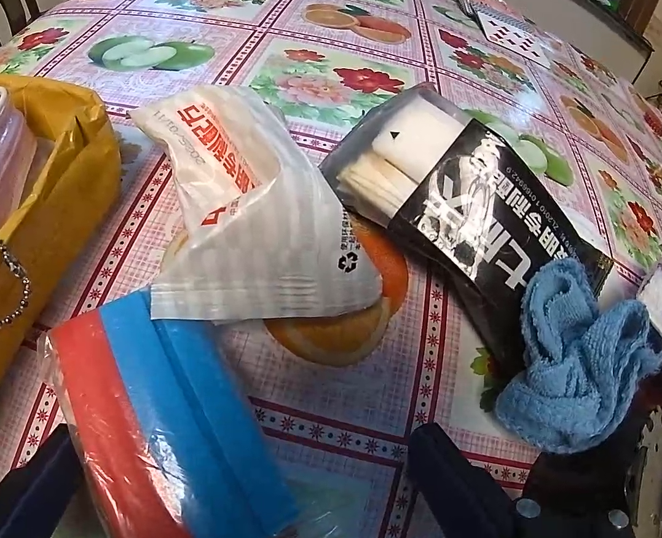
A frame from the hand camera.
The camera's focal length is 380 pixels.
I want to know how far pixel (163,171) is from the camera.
That's 5.9 inches.

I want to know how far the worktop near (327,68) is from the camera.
That's 8.4 inches.

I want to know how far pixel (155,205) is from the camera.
That's 5.5 inches.

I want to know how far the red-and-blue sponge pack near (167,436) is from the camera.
That's 3.1 inches.

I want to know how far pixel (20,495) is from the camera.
That's 1.9 inches.

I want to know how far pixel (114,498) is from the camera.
That's 2.7 inches.

